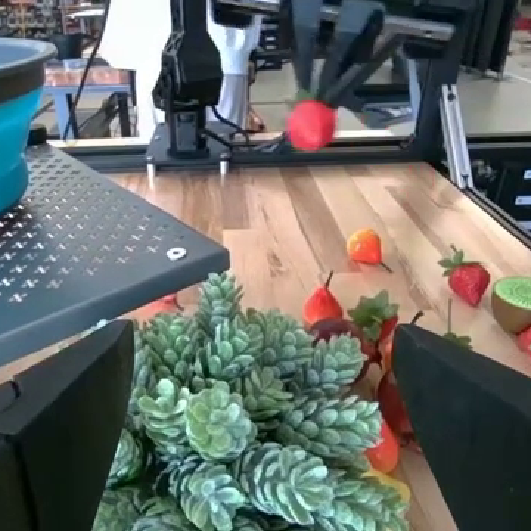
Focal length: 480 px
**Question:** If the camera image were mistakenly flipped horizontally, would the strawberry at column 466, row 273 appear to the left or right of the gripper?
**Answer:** left

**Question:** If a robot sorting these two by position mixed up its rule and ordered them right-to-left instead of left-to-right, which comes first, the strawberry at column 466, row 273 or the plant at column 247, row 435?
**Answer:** the strawberry

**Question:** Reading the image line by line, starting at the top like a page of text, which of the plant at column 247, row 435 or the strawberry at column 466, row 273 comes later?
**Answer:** the plant

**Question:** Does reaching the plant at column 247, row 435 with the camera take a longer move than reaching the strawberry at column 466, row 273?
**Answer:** no

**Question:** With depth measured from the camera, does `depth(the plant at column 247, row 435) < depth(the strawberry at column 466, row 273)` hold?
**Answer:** yes

